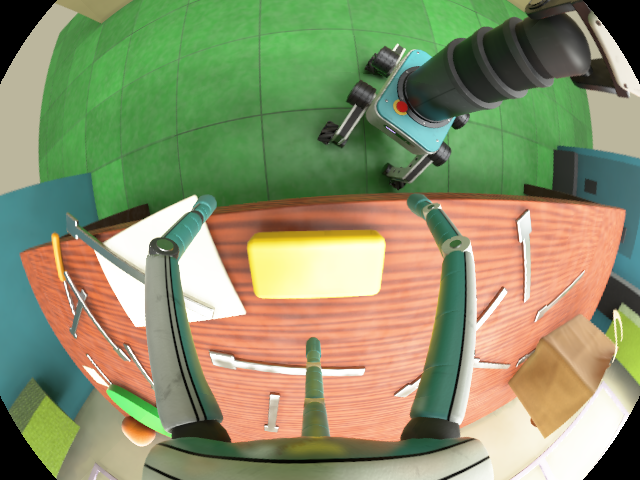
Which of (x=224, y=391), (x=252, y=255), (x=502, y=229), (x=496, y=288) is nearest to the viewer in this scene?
(x=252, y=255)

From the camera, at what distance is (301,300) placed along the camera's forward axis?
0.22 meters

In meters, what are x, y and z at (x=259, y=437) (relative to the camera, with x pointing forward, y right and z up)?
(0.378, -0.159, -0.519)

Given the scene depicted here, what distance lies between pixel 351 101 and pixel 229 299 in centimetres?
61.3

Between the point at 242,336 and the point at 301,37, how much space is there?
1157mm

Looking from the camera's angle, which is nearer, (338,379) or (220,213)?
(220,213)

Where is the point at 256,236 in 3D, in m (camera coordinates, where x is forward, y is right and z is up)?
(0.178, -0.054, 0.003)

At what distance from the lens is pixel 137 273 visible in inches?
7.58

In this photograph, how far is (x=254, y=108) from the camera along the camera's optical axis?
2.629 ft

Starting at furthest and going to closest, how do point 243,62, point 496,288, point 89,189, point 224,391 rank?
point 89,189, point 243,62, point 224,391, point 496,288

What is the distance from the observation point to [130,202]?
897mm

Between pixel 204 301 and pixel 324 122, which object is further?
pixel 324 122

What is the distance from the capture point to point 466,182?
942mm

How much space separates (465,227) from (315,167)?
0.79m

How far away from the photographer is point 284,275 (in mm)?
180

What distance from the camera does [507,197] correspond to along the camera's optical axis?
213mm

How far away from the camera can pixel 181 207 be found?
17.9 centimetres

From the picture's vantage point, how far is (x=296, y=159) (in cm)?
89.1

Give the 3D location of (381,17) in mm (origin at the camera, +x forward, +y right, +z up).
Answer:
(634, 313, 1132)

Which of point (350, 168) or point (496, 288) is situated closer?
point (496, 288)

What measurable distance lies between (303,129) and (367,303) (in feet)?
2.75

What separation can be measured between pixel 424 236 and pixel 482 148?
3.797 ft

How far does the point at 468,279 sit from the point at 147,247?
0.28 metres
